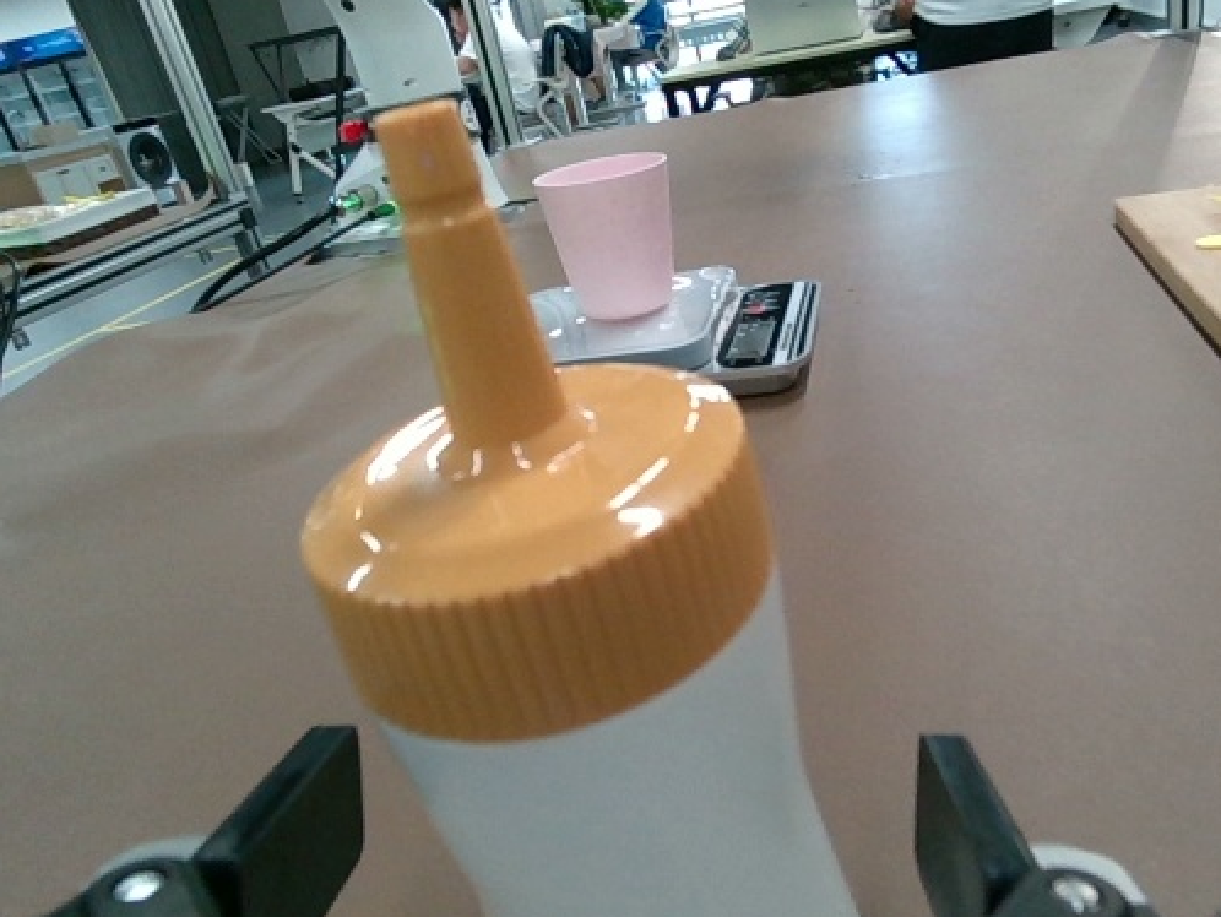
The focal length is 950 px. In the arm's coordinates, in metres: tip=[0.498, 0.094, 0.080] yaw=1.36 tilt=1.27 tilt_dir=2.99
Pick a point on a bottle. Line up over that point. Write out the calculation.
Bottle: pixel (543, 562)
Going straight down, the gripper lands: below the picture
Offset right in the picture ~ 0.009 m
Offset up in the picture ~ -0.050 m (as if seen from straight overhead; perspective puts the point's pixel above the landing spot)
Picture right, in the arm's axes = (cos(yaw), sin(yaw)) = (cos(1.36), sin(1.36)) = (0.209, 0.978)
Picture up, in the arm's axes = (-sin(yaw), cos(yaw)) = (-0.978, 0.209)
Move = offset right * picture right + offset up * picture up = 0.009 * (0.209, 0.978) + (-0.050) * (-0.978, 0.209) = (0.051, -0.002) m
Target = tip + move = (0.498, 0.094) + (0.051, -0.002) = (0.549, 0.092) m
Length of the move = sqrt(0.051**2 + (-0.002)**2) = 0.051 m
Lined up already (within 0.02 m)? 0.051 >= 0.02, so no
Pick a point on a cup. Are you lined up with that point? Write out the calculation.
Cup: pixel (609, 204)
Going straight down, the gripper lands: below the picture
Offset right in the picture ~ -0.036 m
Offset up in the picture ~ 0.388 m
Picture right, in the arm's axes = (cos(yaw), sin(yaw)) = (cos(1.36), sin(1.36)) = (0.209, 0.978)
Picture up, in the arm's axes = (-sin(yaw), cos(yaw)) = (-0.978, 0.209)
Move = offset right * picture right + offset up * picture up = -0.036 * (0.209, 0.978) + 0.388 * (-0.978, 0.209) = (-0.387, 0.046) m
Target = tip + move = (0.498, 0.094) + (-0.387, 0.046) = (0.111, 0.140) m
Length of the move = sqrt((-0.387)**2 + 0.046**2) = 0.390 m
Lined up (within 0.02 m)? 0.390 >= 0.02, so no
